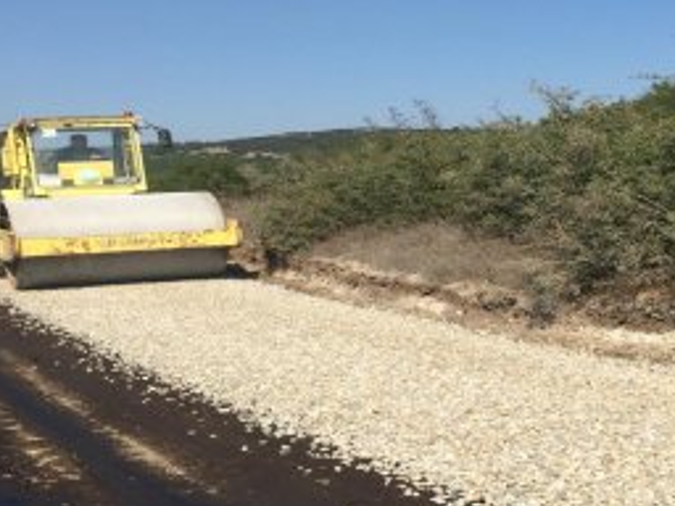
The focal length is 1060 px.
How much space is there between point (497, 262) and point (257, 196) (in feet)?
47.8

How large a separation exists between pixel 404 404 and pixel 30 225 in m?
11.8

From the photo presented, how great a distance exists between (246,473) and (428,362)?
4.20m

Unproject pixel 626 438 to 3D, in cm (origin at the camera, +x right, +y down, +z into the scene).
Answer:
(234, 150, 847)

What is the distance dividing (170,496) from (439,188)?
13.8m

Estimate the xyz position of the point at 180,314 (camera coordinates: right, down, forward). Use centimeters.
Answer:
(-237, 94, 1621)

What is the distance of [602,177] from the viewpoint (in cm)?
1521

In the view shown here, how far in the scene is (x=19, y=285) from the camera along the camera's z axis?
2029 cm

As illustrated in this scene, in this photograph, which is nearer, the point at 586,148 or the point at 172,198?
the point at 586,148

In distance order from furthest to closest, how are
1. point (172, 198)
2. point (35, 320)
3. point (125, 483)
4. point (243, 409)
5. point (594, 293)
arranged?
point (172, 198) → point (35, 320) → point (594, 293) → point (243, 409) → point (125, 483)

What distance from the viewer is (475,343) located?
43.7 ft

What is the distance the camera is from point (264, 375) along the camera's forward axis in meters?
11.6

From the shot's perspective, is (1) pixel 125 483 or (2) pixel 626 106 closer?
(1) pixel 125 483

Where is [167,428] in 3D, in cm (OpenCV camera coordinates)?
(-152, 157, 962)

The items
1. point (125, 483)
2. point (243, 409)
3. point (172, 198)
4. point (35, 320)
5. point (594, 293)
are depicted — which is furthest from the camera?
point (172, 198)

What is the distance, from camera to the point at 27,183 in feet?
74.6

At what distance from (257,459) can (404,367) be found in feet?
11.3

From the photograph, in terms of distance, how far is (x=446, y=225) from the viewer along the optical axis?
1980cm

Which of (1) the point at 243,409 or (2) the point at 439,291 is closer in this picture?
(1) the point at 243,409

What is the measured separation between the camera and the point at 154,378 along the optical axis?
11868 millimetres

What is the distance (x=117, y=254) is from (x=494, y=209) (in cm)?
704

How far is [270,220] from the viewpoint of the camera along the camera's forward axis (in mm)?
23821

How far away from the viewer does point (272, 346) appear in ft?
43.5
